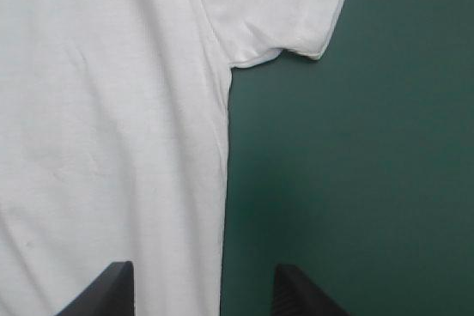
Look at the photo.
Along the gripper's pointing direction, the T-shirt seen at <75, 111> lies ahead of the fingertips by 17.8 cm.
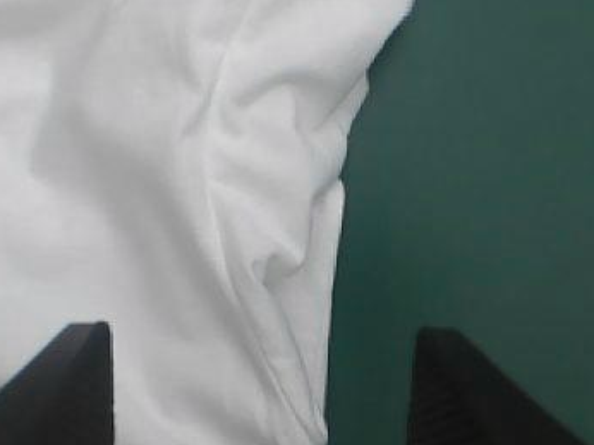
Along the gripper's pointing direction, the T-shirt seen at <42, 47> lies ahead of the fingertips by 21.5 cm.
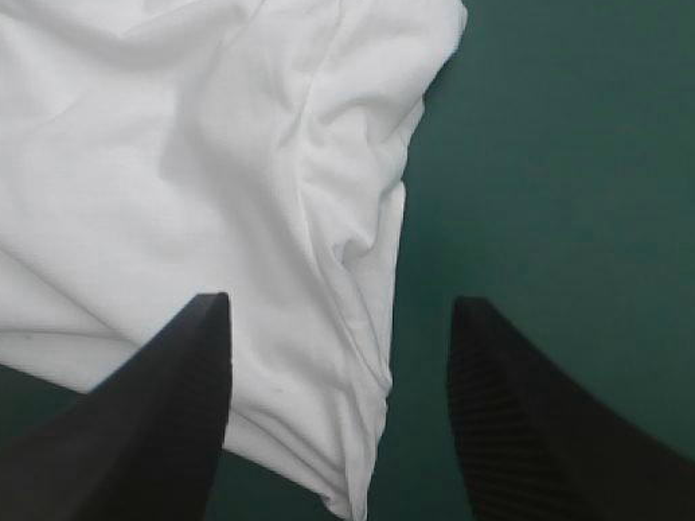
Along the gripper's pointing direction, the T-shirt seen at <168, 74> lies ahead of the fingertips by 21.5 cm.
